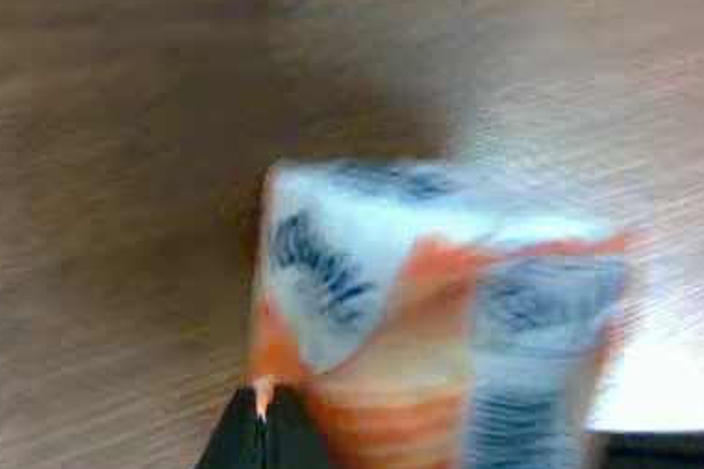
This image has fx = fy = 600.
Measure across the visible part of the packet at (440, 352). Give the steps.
Physical span ≈ 5.1 cm
Opposite edges: (252, 333), (598, 369)
Apparent span = sqrt((598 - 252)^2 + (369 - 333)^2) = 348 px
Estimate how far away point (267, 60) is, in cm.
10.5
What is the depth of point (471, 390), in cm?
7.2
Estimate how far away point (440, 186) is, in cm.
9.0
